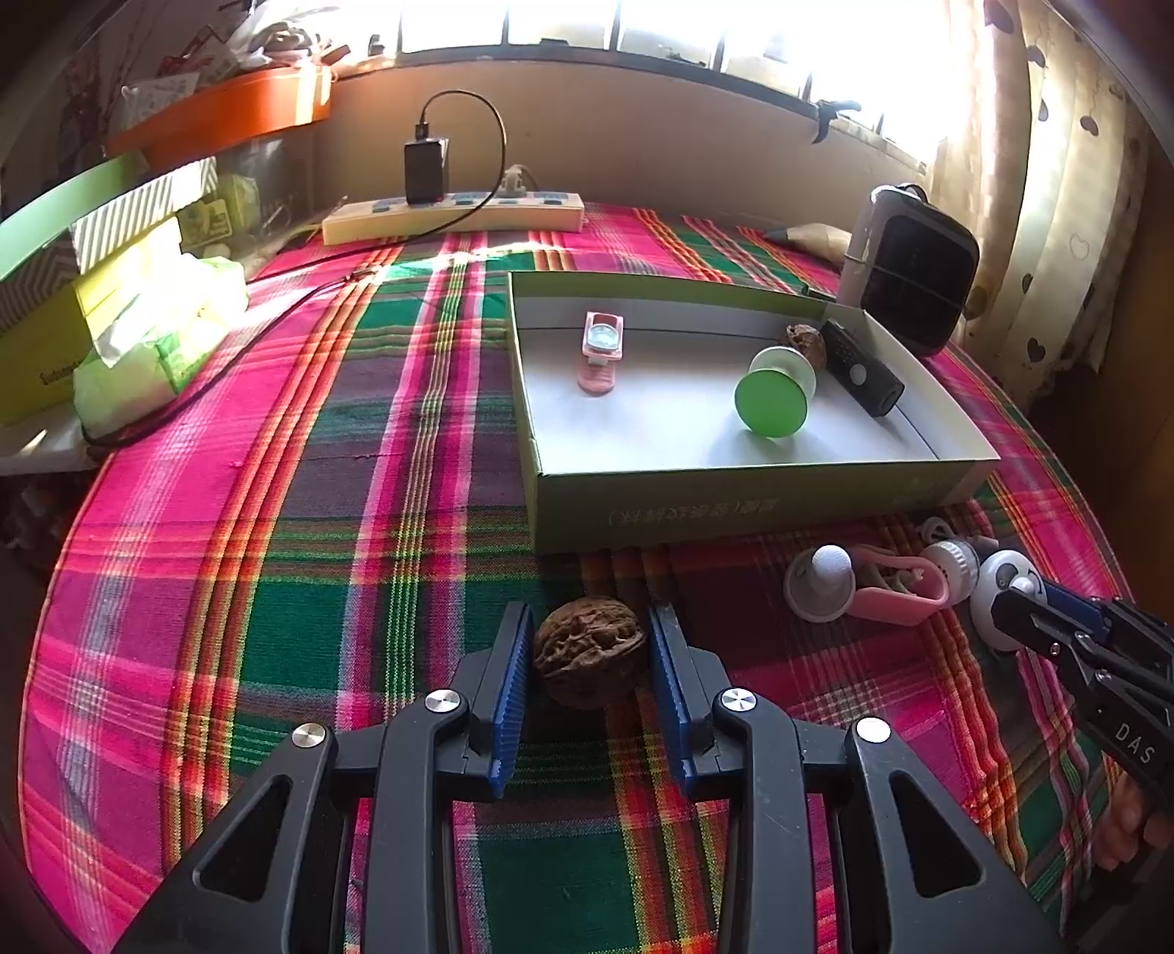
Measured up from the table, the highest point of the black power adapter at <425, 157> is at 8.7 cm.
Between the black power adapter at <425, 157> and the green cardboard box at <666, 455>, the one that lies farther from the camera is the black power adapter.
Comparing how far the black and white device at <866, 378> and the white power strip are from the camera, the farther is the white power strip.
